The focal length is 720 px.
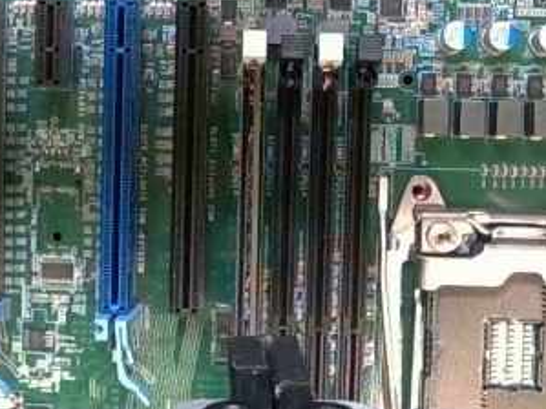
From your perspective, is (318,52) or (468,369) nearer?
(318,52)

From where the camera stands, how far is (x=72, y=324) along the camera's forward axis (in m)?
0.214

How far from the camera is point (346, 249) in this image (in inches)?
8.38

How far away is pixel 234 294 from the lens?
0.215 m

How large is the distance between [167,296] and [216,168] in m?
0.041

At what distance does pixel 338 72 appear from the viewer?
0.208m

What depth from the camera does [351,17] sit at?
210 millimetres

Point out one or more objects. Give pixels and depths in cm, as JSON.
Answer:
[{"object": "bare CPU socket", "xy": [517, 331], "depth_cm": 21.8}, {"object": "ram", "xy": [254, 183], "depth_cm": 20.8}]

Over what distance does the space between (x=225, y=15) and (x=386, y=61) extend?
4.9 cm

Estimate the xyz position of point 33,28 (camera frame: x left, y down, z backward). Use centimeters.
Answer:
(6.9, -5.1, -20.0)

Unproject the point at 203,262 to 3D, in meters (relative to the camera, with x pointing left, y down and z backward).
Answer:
(0.021, 0.017, -0.212)

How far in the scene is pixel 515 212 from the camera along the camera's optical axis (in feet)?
0.707

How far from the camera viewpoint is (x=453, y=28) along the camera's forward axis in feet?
0.669

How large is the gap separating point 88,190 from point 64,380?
58 millimetres

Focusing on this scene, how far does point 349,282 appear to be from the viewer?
0.214 metres
